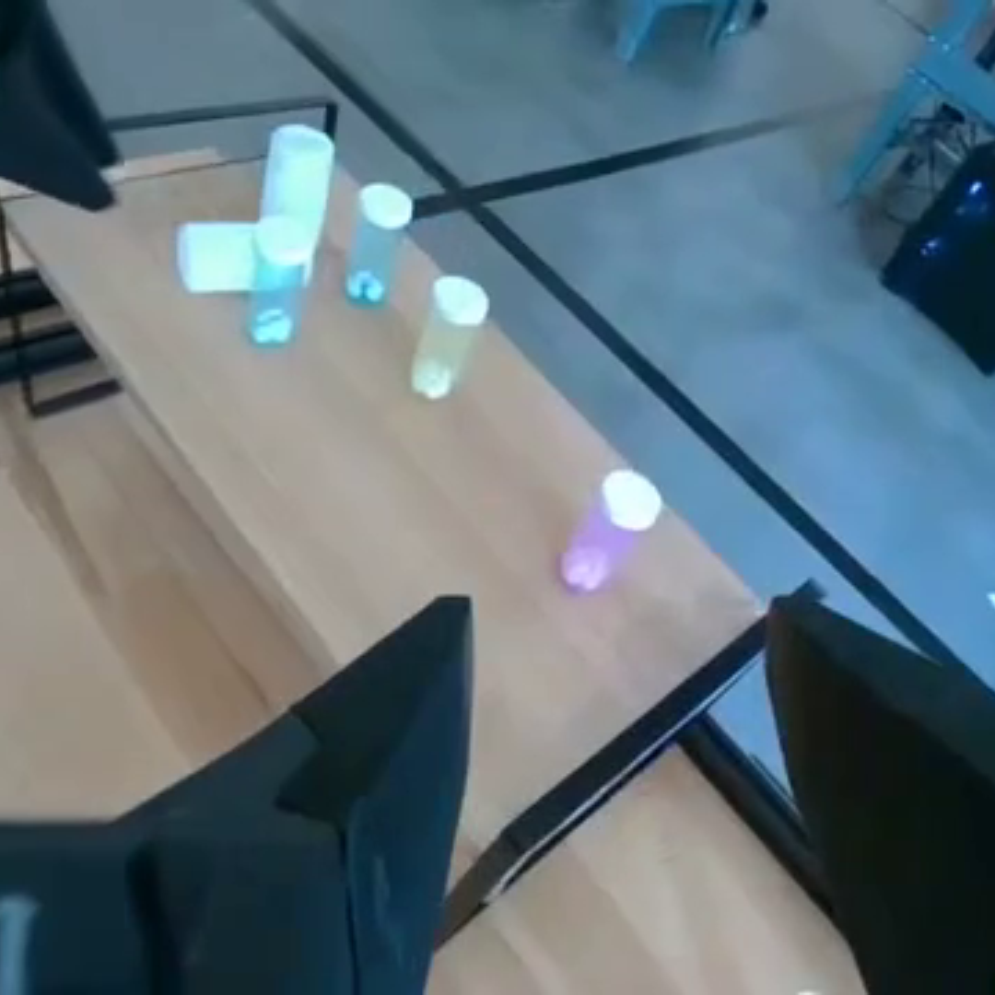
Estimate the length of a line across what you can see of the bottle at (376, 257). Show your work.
Physical span ~ 6.7 cm
Edge pixels: (369, 305), (389, 185)
Span in the image = sqrt((389 - 369)**2 + (305 - 185)**2) = 122 px
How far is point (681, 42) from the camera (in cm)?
368.0
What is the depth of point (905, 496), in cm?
226.6
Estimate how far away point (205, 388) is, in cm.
41.3
